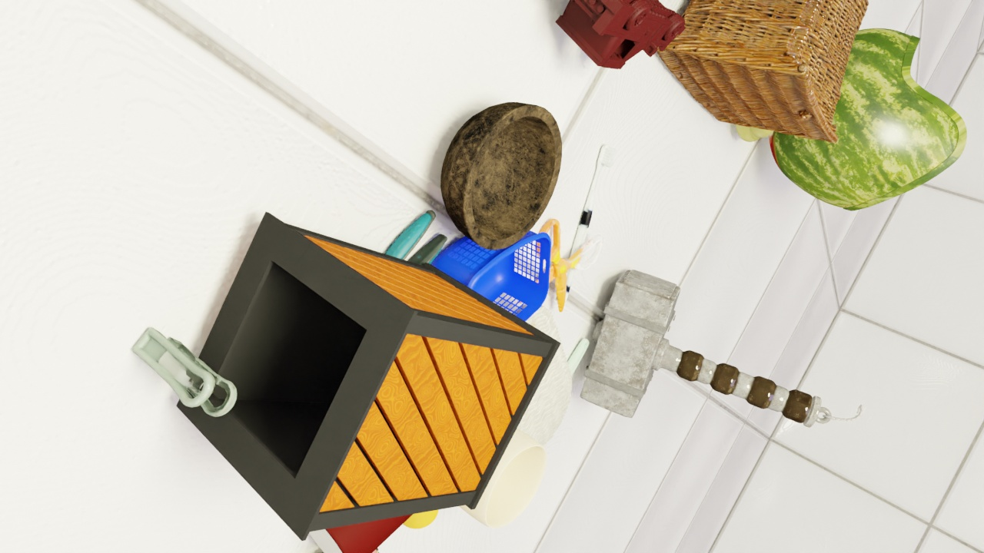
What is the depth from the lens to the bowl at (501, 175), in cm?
58.2
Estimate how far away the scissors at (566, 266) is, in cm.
77.3
